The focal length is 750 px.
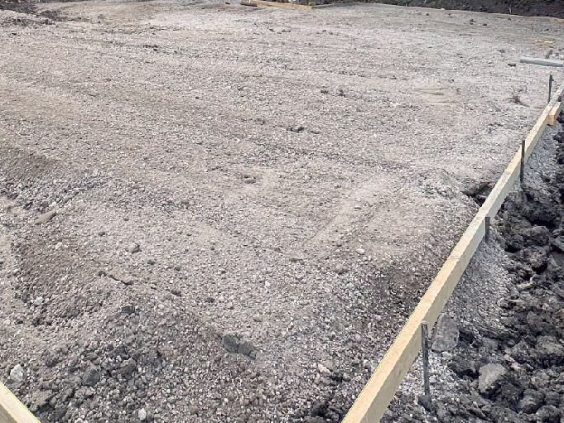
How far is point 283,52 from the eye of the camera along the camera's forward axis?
12.4 m

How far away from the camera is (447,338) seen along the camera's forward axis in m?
4.69

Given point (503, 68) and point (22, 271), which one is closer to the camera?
point (22, 271)

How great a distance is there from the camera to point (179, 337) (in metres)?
4.28

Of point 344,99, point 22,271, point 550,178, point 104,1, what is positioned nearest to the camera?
point 22,271

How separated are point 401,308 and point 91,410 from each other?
209 cm

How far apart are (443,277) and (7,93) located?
19.9 feet

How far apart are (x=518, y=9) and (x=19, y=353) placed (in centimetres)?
1926

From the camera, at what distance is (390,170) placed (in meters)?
7.00

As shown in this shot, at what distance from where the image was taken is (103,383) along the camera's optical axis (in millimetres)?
3898

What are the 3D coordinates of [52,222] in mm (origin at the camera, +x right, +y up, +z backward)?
(-1756, -84, -5596)

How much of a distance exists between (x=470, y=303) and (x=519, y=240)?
123 centimetres

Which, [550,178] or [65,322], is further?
[550,178]

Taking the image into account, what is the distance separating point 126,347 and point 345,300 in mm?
1442

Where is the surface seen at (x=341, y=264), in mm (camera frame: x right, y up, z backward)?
(399, -360, -5175)

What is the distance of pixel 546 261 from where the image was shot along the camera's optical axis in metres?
5.84

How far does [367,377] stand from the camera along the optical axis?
13.9 feet

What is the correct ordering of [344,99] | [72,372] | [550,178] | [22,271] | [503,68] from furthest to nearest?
[503,68] → [344,99] → [550,178] → [22,271] → [72,372]

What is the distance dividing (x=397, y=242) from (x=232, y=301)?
1.50m

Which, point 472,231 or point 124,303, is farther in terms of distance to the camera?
point 472,231

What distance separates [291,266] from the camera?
16.7ft

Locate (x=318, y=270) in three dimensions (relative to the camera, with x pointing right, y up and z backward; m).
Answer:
(0.24, -0.39, -5.08)

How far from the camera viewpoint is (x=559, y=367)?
4.65m
